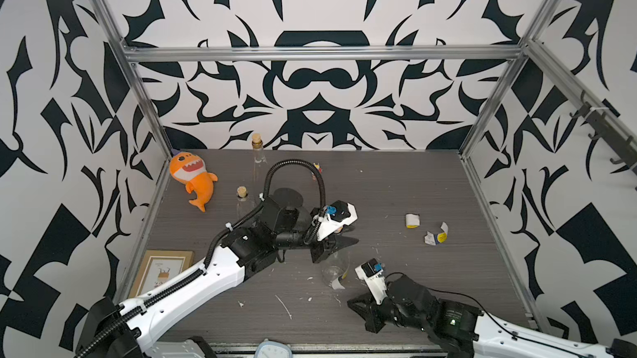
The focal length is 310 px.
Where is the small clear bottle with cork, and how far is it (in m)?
(242, 191), 0.765 m
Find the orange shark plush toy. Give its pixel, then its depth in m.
(197, 180), 1.061 m
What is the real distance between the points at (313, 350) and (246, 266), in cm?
43.4
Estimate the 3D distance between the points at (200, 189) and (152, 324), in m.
0.682
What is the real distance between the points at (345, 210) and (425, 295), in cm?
22.3
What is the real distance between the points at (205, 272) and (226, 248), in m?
0.056
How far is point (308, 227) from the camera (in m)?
0.621
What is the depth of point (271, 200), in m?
0.547
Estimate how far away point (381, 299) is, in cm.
69.5
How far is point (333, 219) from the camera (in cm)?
57.6
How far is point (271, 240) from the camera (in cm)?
56.3
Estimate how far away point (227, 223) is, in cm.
58.4
